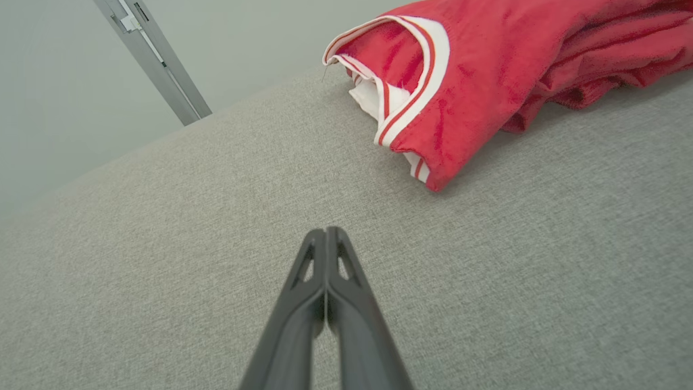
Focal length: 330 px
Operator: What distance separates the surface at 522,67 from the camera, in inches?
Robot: 7.7 inches
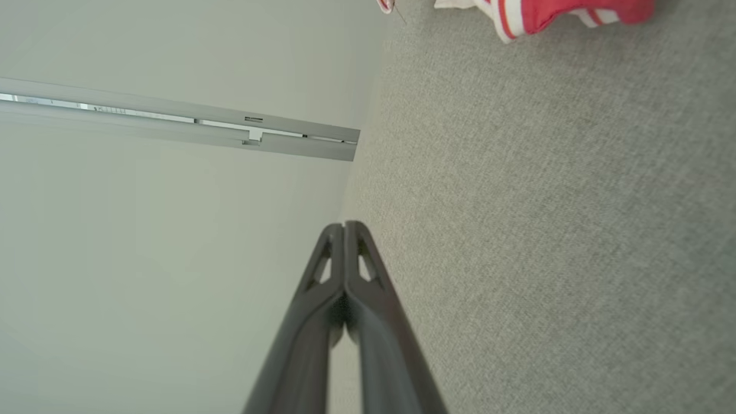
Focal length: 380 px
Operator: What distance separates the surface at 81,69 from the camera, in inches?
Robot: 23.2 inches
